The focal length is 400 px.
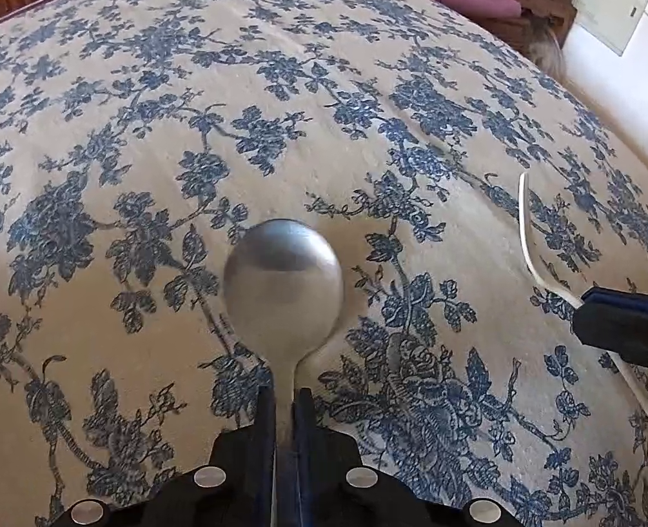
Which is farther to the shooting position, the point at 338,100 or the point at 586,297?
the point at 338,100

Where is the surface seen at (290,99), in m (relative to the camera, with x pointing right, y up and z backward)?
(-0.018, 0.097, -0.221)

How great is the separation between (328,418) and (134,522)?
0.249ft

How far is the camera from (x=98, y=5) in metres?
0.32

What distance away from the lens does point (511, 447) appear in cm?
12.6

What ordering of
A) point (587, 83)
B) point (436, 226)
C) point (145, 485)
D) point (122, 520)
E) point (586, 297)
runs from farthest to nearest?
point (587, 83) > point (436, 226) > point (586, 297) > point (145, 485) > point (122, 520)

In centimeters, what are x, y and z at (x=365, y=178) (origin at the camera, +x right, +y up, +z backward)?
(2.1, 4.1, -19.0)

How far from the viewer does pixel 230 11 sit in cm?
30.1

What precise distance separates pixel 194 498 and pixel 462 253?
0.15 meters

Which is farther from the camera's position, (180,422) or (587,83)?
(587,83)

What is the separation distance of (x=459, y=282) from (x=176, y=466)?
131mm

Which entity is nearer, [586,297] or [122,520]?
[122,520]

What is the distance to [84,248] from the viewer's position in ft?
0.49

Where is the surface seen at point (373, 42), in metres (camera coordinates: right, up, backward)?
(0.043, 0.177, -0.282)

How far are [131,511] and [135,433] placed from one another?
5.4 cm

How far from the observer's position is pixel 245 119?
0.676 feet

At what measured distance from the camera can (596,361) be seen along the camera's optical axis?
151 mm

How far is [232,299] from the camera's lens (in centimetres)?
14.0

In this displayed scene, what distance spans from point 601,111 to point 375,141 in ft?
5.46

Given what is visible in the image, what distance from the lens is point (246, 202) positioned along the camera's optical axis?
172mm

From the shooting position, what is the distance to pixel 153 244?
0.15 m

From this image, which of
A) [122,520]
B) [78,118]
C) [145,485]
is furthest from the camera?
[78,118]
